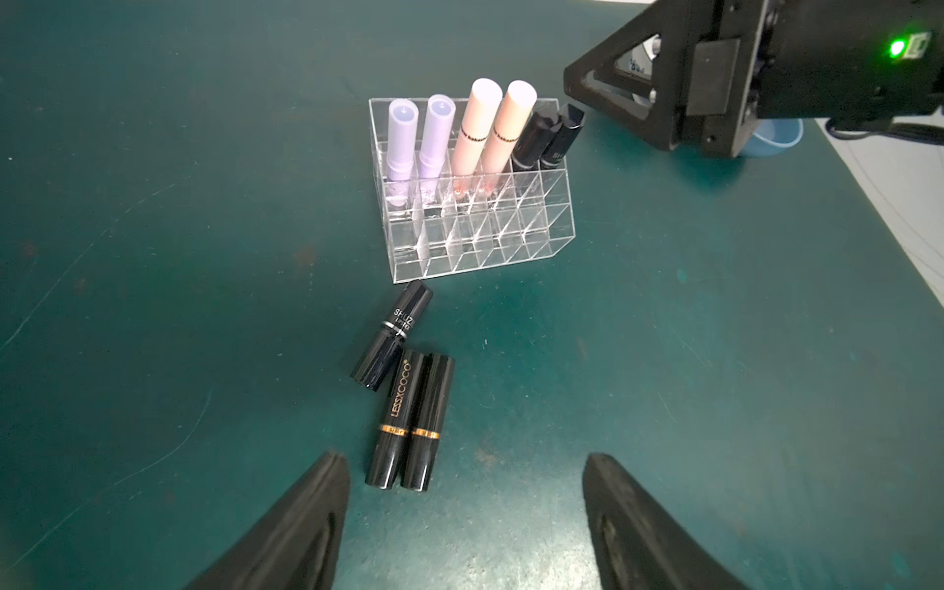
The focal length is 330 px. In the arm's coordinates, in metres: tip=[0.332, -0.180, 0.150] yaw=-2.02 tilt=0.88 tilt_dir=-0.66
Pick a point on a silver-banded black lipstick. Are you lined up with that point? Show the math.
Silver-banded black lipstick: pixel (392, 333)
Spot straight below the gripper: (420, 449)
Gap right in the picture ≈ -0.022 m
Gap up in the picture ≈ 0.068 m
Picture right, in the arm's axes = (cos(yaw), sin(yaw)) = (cos(-2.02), sin(-2.02)) = (-0.434, -0.901)
Picture up, in the arm's axes = (-sin(yaw), cos(yaw)) = (0.901, -0.434)
Move = gap right * picture right + gap up * picture up = -0.022 * (-0.434, -0.901) + 0.068 * (0.901, -0.434) = (0.071, -0.010) m
Goal = tip + move = (0.332, -0.180) + (0.071, -0.010) = (0.403, -0.190) m
Distance to move = sqrt(0.071^2 + (-0.010)^2) = 0.072 m
Lined up (within 0.02 m)? 0.072 >= 0.02, so no
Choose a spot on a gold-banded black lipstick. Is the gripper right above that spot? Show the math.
Gold-banded black lipstick: pixel (397, 409)
Spot straight below the gripper: (420, 449)
Gap right in the picture ≈ -0.015 m
Gap up in the picture ≈ 0.023 m
Picture right, in the arm's axes = (cos(yaw), sin(yaw)) = (cos(-2.02), sin(-2.02)) = (-0.434, -0.901)
Picture up, in the arm's axes = (-sin(yaw), cos(yaw)) = (0.901, -0.434)
Move = gap right * picture right + gap up * picture up = -0.015 * (-0.434, -0.901) + 0.023 * (0.901, -0.434) = (0.027, 0.004) m
Goal = tip + move = (0.332, -0.180) + (0.027, 0.004) = (0.359, -0.176) m
Distance to move = sqrt(0.027^2 + 0.004^2) = 0.027 m
Lined up (within 0.02 m)? 0.027 >= 0.02, so no
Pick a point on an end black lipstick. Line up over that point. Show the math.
End black lipstick: pixel (561, 146)
Spot straight below the gripper: (420, 449)
Gap right in the picture ≈ 0.073 m
Gap up in the picture ≈ 0.166 m
Picture right, in the arm's axes = (cos(yaw), sin(yaw)) = (cos(-2.02), sin(-2.02)) = (-0.434, -0.901)
Picture up, in the arm's axes = (-sin(yaw), cos(yaw)) = (0.901, -0.434)
Move = gap right * picture right + gap up * picture up = 0.073 * (-0.434, -0.901) + 0.166 * (0.901, -0.434) = (0.118, -0.138) m
Goal = tip + move = (0.332, -0.180) + (0.118, -0.138) = (0.450, -0.318) m
Distance to move = sqrt(0.118^2 + (-0.138)^2) = 0.182 m
Already lined up (within 0.02 m)? 0.182 >= 0.02, so no
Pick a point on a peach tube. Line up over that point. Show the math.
Peach tube: pixel (473, 131)
Spot straight below the gripper: (420, 449)
Gap right in the picture ≈ 0.014 m
Gap up in the picture ≈ 0.158 m
Picture right, in the arm's axes = (cos(yaw), sin(yaw)) = (cos(-2.02), sin(-2.02)) = (-0.434, -0.901)
Picture up, in the arm's axes = (-sin(yaw), cos(yaw)) = (0.901, -0.434)
Move = gap right * picture right + gap up * picture up = 0.014 * (-0.434, -0.901) + 0.158 * (0.901, -0.434) = (0.136, -0.081) m
Goal = tip + move = (0.332, -0.180) + (0.136, -0.081) = (0.468, -0.261) m
Distance to move = sqrt(0.136^2 + (-0.081)^2) = 0.158 m
Already lined up (within 0.02 m)? 0.158 >= 0.02, so no
